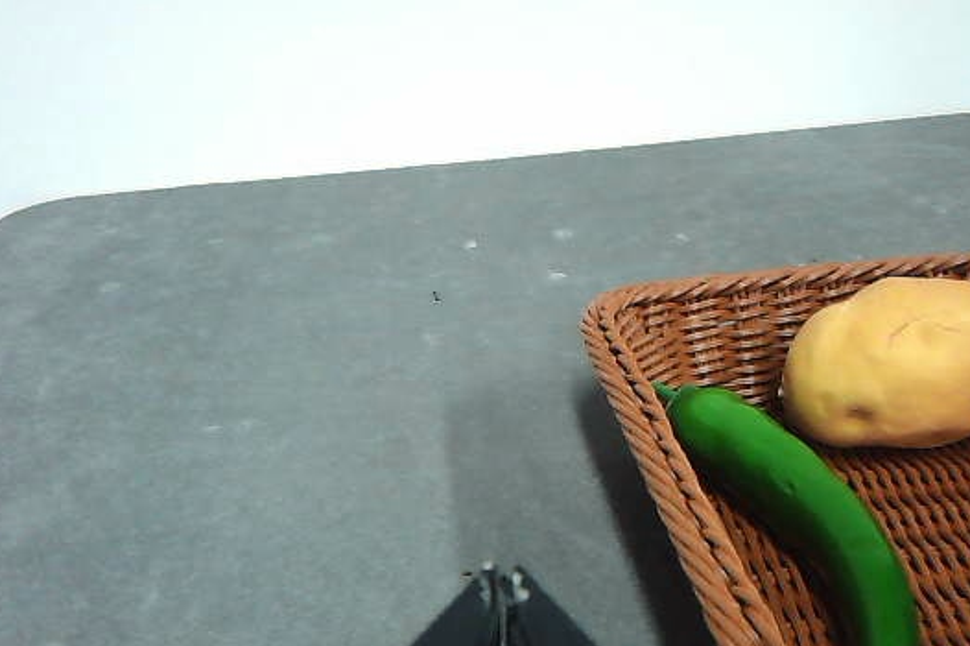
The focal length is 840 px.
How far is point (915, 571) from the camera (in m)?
0.274
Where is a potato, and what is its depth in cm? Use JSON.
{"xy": [908, 360], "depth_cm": 29.2}
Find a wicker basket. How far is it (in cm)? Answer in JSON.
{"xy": [710, 538], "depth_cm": 22.5}
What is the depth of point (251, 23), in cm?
62.4
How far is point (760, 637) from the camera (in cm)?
20.2
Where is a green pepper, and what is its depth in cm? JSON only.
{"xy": [814, 517], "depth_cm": 26.2}
